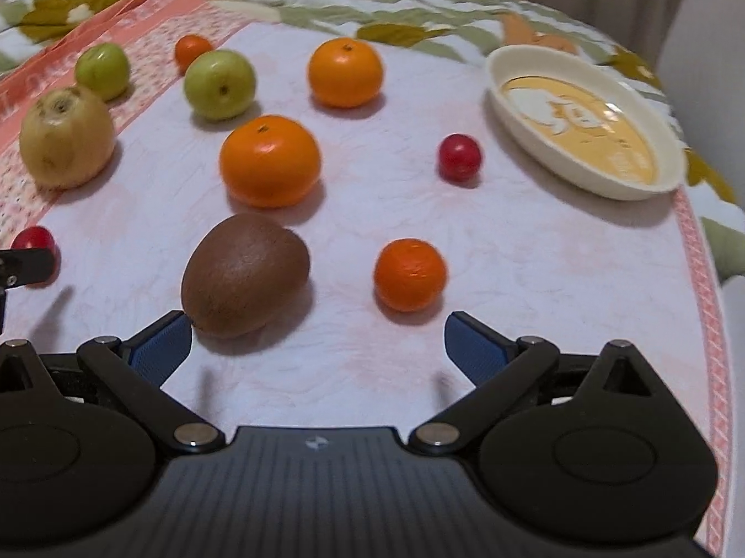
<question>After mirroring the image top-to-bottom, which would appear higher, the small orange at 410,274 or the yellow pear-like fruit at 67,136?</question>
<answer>The small orange</answer>
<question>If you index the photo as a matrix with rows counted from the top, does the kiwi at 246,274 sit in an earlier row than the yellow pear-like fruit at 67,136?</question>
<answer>No</answer>
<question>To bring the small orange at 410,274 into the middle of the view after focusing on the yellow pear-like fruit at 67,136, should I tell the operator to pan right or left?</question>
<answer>Right</answer>
